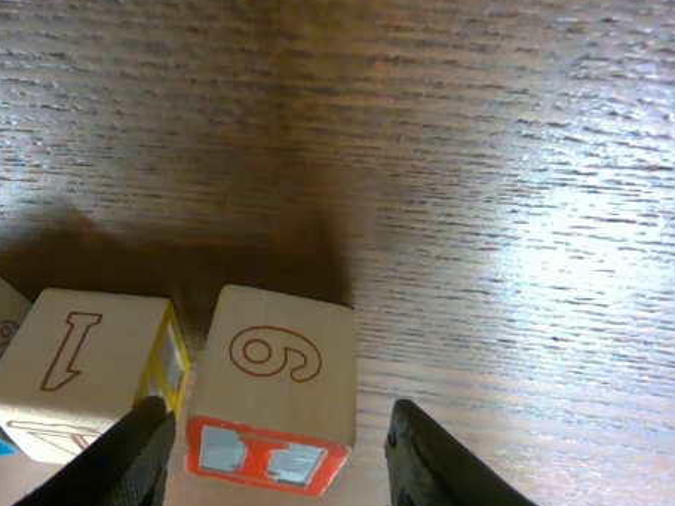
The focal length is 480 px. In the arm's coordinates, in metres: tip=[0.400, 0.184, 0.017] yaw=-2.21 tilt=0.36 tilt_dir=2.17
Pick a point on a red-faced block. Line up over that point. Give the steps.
Red-faced block: at (273, 374)
Going straight down, the gripper lands at: (275, 422)
Gap right in the picture ≈ 0.000 m
Gap up in the picture ≈ 0.012 m
Picture right, in the arm's axes = (cos(yaw), sin(yaw)) = (cos(-2.21), sin(-2.21)) = (-0.597, -0.803)
Picture up, in the arm's axes = (-sin(yaw), cos(yaw)) = (0.803, -0.597)
Move = gap right × picture right + gap up × picture up = 0.000 × (-0.597, -0.803) + 0.012 × (0.803, -0.597) = (0.010, -0.007) m
Goal = tip + move = (0.400, 0.184) + (0.010, -0.007) = (0.410, 0.177) m
Distance to move = √(0.010² + (-0.007)²) = 0.012 m
Lined up to begin with (within 0.02 m)? 0.012 < 0.02, so yes
